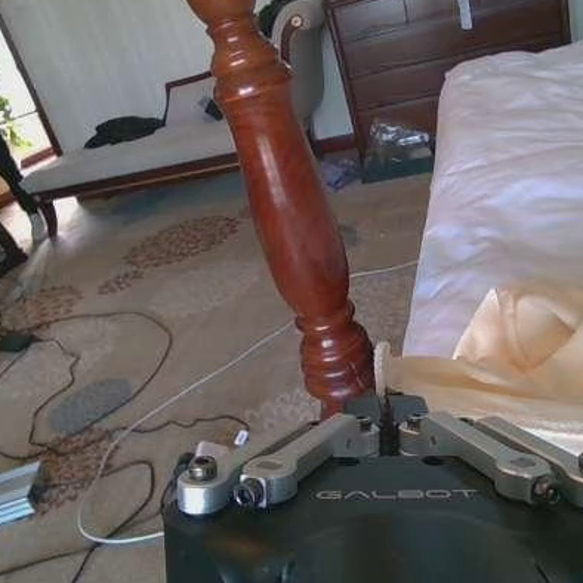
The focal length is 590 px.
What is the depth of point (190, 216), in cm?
318.3
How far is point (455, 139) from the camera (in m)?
1.001
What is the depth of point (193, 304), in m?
2.170
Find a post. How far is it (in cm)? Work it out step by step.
Pixel: (270, 163)
Edge pixels: (240, 163), (307, 141)
Size in the image = sqrt((307 - 240)**2 + (163 - 141)**2) = 71 px
Real size ~ 7.9 cm
Distance = focal length * real size / size in the image = 590 * 7.9 / 71 = 65.6 cm
